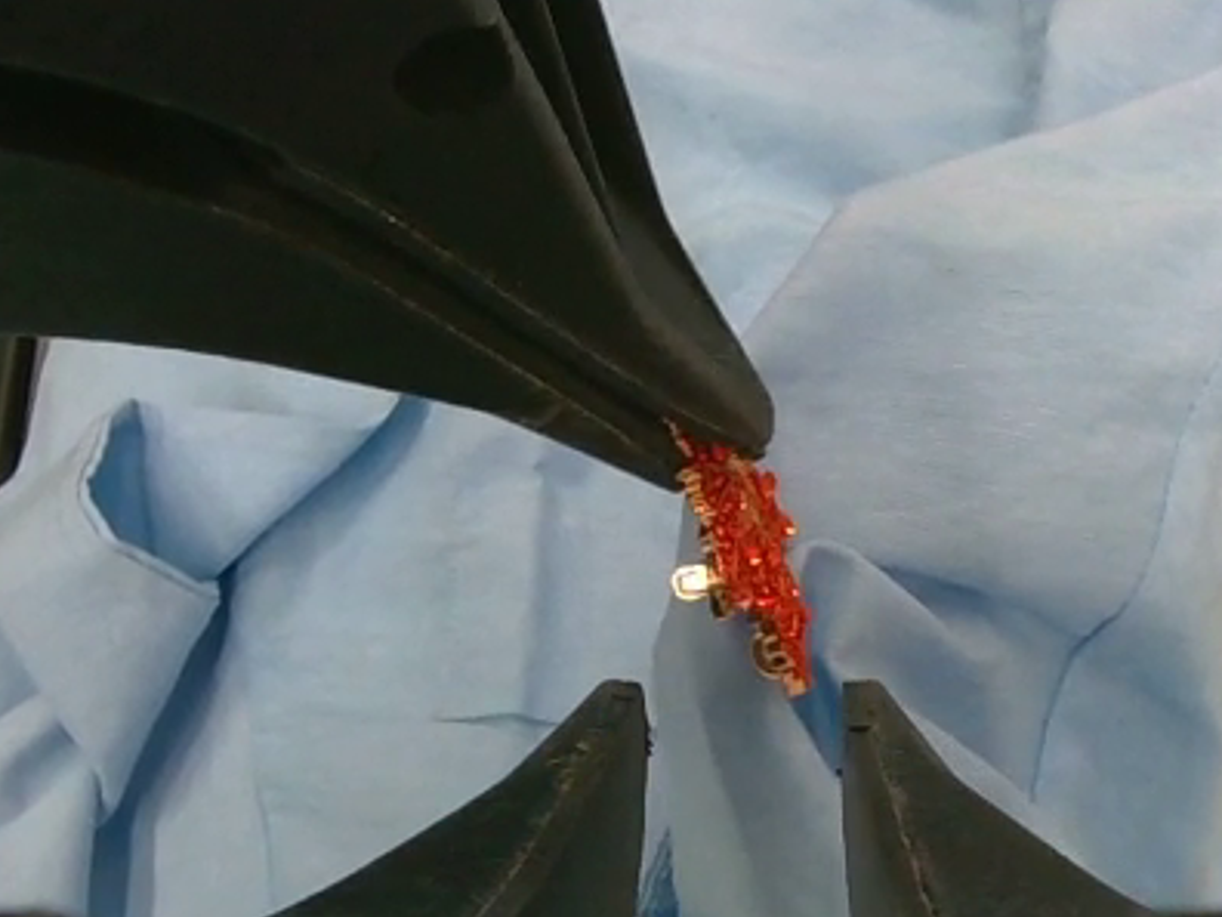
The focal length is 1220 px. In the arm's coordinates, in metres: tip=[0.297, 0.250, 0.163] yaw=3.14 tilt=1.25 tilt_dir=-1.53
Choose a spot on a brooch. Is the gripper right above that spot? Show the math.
Brooch: at (739, 557)
Where the gripper would land: (766, 750)
Error right in the image ≈ 0.001 m
Error up in the image ≈ 0.018 m
Image right, in the arm's axes = (cos(yaw), sin(yaw)) = (cos(3.14), sin(3.14)) = (-1.000, 0.002)
Image up, in the arm's axes = (-sin(yaw), cos(yaw)) = (-0.002, -1.000)
Move = error right × image right + error up × image up = 0.001 × (-1.000, 0.002) + 0.018 × (-0.002, -1.000) = (-0.001, -0.018) m
Goal = tip + move = (0.297, 0.250) + (-0.001, -0.018) = (0.296, 0.232) m
Length of the move = √((-0.001)² + (-0.018)²) = 0.018 m
Lined up (within 0.02 m)? 0.018 < 0.02, so yes
